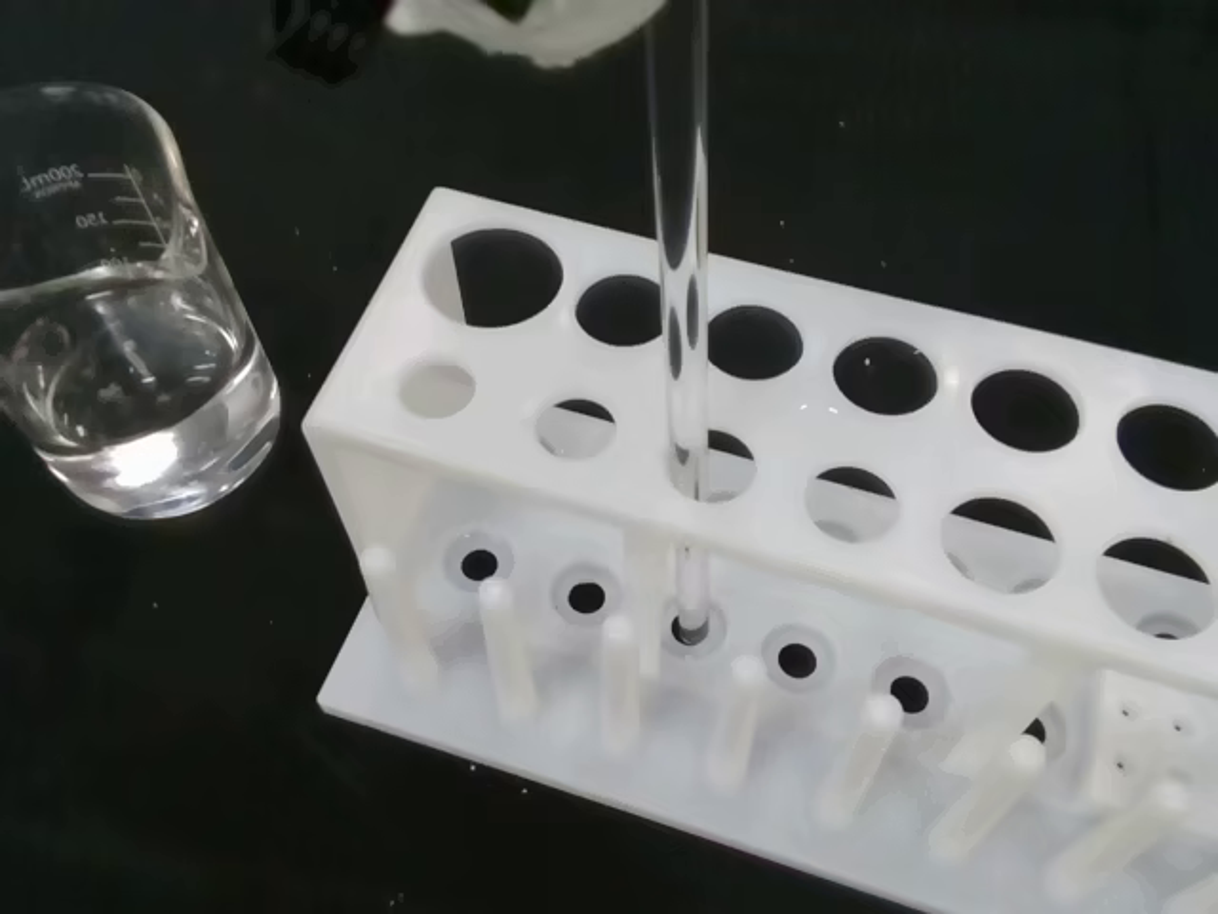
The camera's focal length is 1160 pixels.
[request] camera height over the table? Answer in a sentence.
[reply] It's 28.4 centimeters up.
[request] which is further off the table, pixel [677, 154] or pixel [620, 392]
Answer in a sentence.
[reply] Pixel [677, 154] is higher.
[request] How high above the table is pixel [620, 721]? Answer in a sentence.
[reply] It's 2.4 centimeters up.
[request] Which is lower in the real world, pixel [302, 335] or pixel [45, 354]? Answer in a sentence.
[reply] It's pixel [302, 335].
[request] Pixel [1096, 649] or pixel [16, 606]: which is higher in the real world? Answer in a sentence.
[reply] Pixel [1096, 649] is higher.
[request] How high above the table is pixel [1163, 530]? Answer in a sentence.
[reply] Its height is 8.8 centimeters.
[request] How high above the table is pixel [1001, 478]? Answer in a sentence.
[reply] It's 8.8 centimeters up.
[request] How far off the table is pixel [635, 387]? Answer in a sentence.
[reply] Its height is 8.9 centimeters.
